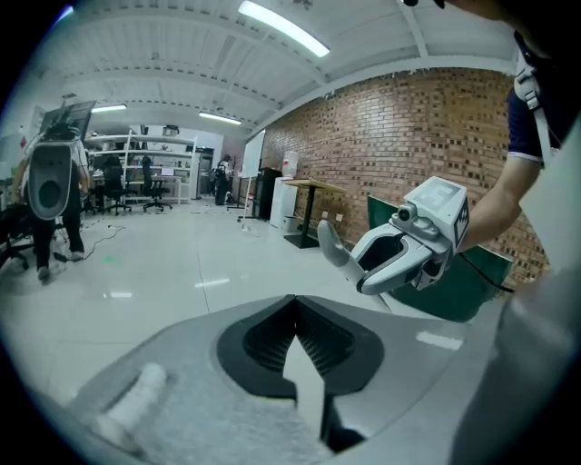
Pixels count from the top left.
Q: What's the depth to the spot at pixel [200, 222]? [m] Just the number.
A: 1.93
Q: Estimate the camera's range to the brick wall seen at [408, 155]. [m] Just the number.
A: 1.06
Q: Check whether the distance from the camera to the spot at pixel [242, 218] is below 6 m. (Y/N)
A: Y
